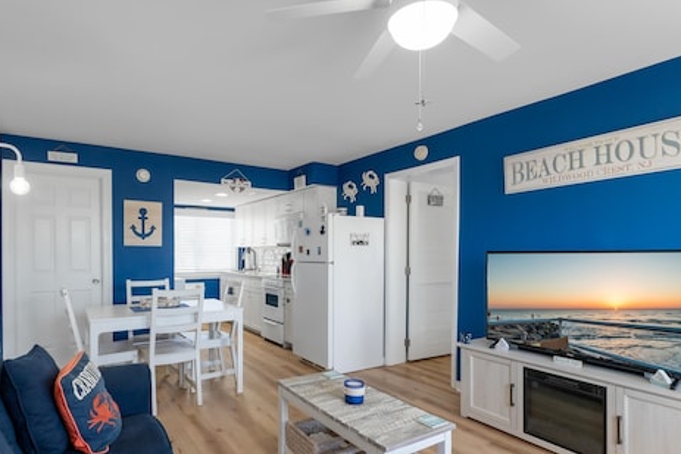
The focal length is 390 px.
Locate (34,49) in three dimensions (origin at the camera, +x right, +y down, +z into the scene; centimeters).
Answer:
(-180, -104, 216)

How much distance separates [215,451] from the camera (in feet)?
7.60

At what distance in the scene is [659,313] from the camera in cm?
240

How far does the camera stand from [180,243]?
7159 millimetres

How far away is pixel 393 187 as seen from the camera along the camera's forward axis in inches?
179

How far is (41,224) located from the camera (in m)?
3.77

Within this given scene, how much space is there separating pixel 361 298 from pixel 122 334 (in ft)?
9.10

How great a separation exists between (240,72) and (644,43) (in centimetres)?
235

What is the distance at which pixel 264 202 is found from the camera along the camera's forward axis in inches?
248

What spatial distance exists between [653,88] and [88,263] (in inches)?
197

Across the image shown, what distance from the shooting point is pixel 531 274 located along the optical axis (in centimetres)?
292

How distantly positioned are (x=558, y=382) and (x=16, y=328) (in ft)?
15.6

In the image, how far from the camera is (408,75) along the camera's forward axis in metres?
2.76

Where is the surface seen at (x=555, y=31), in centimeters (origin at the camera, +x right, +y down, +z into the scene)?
(112, -103, 231)

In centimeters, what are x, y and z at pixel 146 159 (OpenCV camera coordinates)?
(-229, -79, 440)

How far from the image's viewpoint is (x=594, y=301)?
8.63 feet

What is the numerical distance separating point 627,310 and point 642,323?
0.10 m

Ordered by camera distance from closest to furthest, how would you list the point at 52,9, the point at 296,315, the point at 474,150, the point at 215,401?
1. the point at 52,9
2. the point at 215,401
3. the point at 474,150
4. the point at 296,315

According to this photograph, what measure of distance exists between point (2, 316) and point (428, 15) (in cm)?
448

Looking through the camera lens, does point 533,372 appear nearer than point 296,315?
Yes

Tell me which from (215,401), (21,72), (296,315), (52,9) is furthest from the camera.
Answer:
(296,315)

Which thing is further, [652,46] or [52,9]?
[652,46]

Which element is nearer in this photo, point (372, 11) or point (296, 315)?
point (372, 11)
